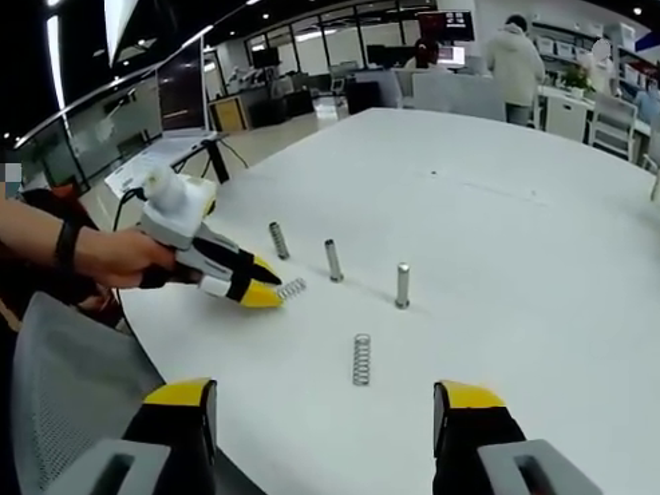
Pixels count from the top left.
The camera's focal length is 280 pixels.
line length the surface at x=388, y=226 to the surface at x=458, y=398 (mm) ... 362
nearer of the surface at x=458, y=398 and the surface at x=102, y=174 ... surface at x=458, y=398
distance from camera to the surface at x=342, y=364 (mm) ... 263
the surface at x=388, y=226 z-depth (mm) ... 431
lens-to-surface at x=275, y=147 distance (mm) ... 3445
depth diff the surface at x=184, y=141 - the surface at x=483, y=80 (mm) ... -432
